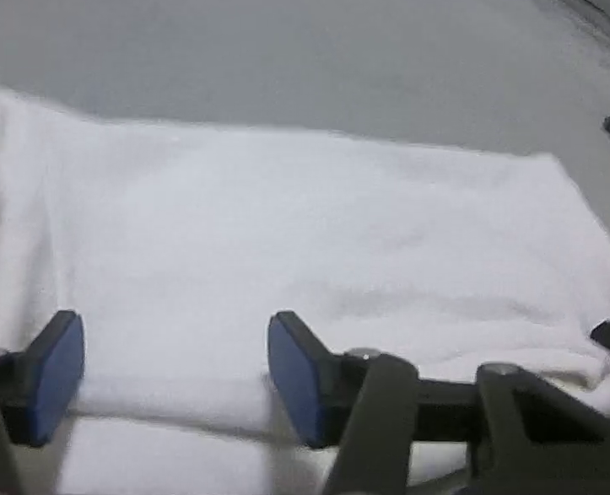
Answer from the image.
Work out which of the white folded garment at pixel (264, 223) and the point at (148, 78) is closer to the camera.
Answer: The white folded garment at pixel (264, 223)
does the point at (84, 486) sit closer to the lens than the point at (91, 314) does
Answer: Yes
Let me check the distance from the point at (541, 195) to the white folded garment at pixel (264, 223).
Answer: 0.188 meters
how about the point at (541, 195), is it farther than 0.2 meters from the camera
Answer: Yes
